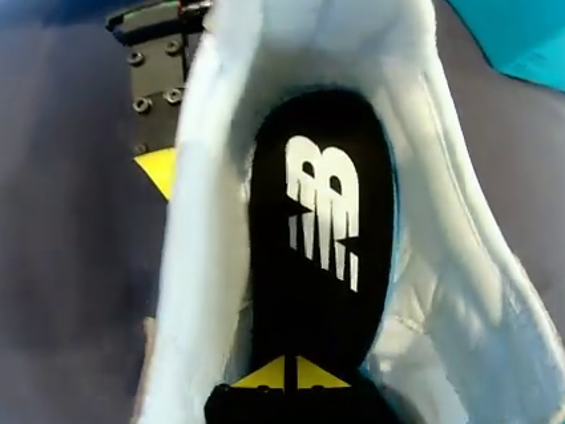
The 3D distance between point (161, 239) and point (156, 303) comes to 3.3 centimetres.
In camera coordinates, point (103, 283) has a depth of 12.8 centimetres.
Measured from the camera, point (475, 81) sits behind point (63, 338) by 5.1 centimetres.
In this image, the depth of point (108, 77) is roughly 14.8 centimetres.
